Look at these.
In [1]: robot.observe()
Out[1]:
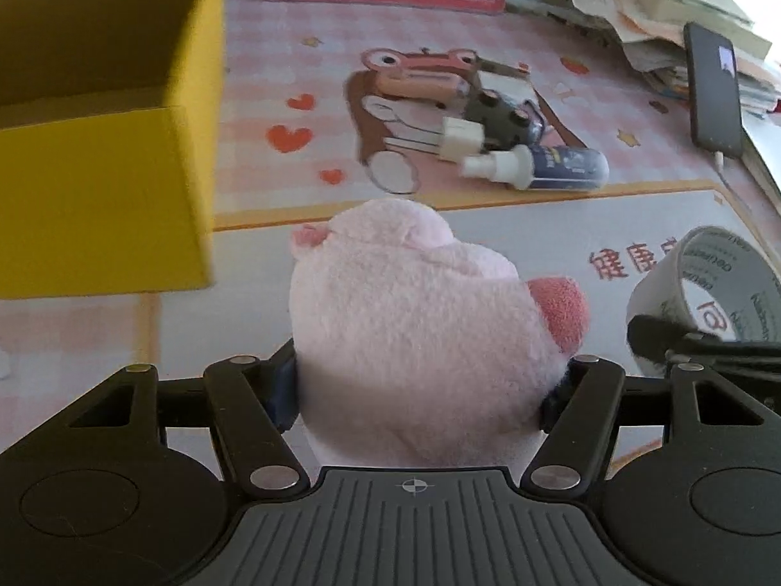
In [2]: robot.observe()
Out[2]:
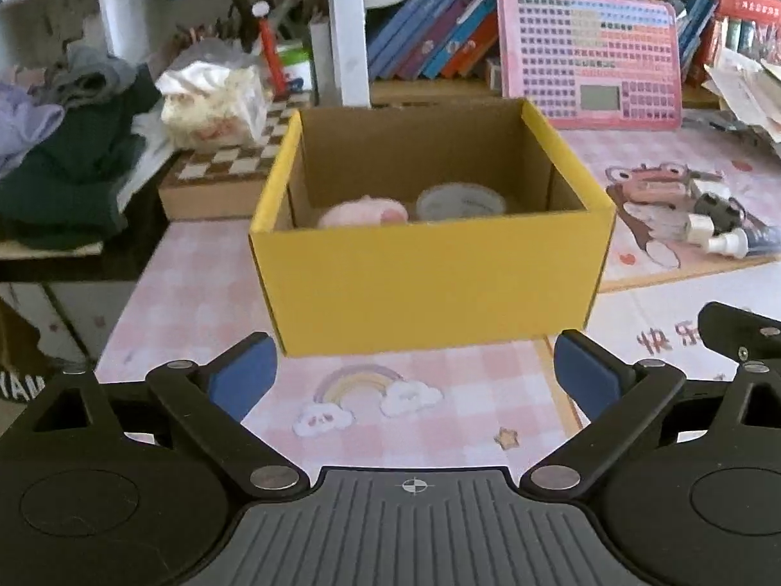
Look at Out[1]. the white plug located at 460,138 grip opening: 3.2 cm
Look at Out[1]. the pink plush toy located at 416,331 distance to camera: 10.2 cm
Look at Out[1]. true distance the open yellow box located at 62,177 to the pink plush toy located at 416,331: 16.6 cm
